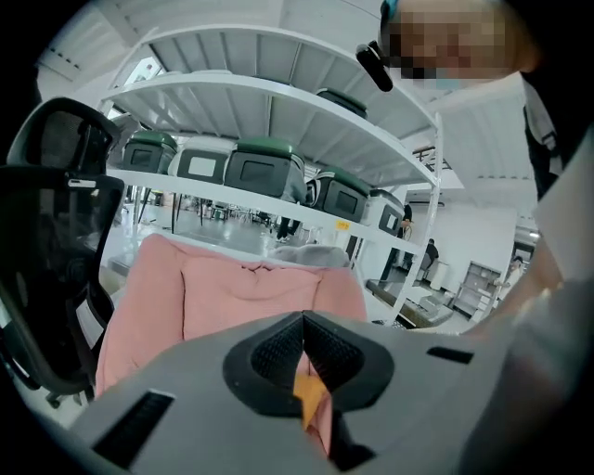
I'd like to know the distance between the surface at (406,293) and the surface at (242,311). 34.3 in
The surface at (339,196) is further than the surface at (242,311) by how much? 11.4 in
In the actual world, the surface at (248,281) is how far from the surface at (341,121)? 26.6 in
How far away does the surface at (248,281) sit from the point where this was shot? 13.9 in
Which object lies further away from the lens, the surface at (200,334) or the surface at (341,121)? the surface at (341,121)
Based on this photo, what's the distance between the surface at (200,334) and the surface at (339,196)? 27.6 in
